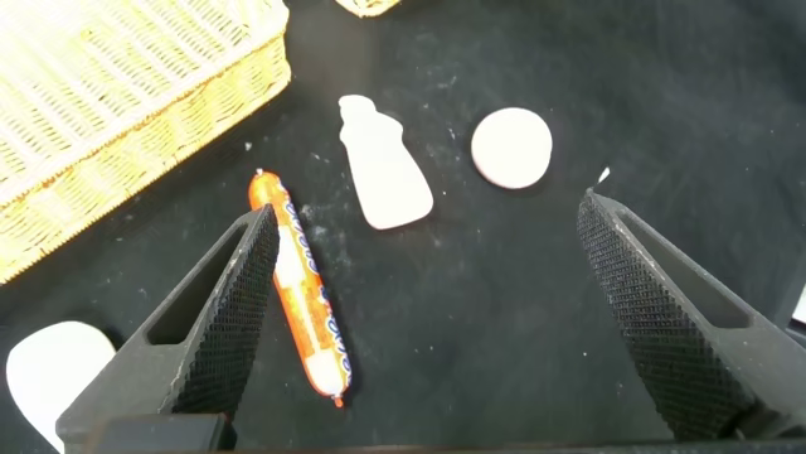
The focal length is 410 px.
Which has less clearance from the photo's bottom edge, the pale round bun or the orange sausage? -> the orange sausage
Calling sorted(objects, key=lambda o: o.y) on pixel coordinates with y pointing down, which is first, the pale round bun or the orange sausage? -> the pale round bun
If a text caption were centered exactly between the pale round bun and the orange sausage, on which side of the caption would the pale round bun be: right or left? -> right
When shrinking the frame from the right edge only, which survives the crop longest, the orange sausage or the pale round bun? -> the orange sausage
